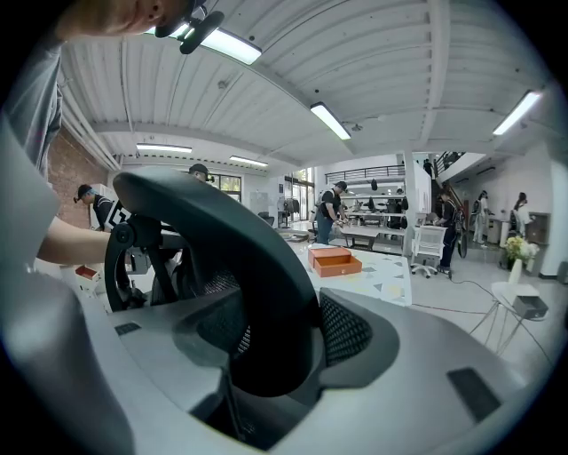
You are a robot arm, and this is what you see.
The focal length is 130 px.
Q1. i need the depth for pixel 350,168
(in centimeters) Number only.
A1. 632.3

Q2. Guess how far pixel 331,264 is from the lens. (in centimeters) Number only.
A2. 78.8

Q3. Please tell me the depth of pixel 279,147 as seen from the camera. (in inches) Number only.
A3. 136.2

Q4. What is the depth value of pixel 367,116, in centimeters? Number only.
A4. 186.8

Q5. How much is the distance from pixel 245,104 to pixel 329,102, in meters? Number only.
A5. 1.383

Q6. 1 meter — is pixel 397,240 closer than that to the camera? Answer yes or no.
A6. no

